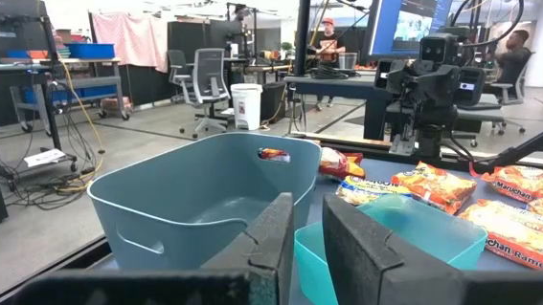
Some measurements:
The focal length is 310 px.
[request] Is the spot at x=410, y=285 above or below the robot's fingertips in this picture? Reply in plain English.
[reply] In the picture, the spot at x=410, y=285 is below the robot's fingertips.
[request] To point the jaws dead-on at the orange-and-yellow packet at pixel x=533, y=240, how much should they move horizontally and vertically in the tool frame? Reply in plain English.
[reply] Move 29.3 centimeters to the right and 17.0 centimeters down.
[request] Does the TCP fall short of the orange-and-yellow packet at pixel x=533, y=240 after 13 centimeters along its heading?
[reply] Yep.
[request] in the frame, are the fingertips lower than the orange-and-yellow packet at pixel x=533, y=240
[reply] Nope.
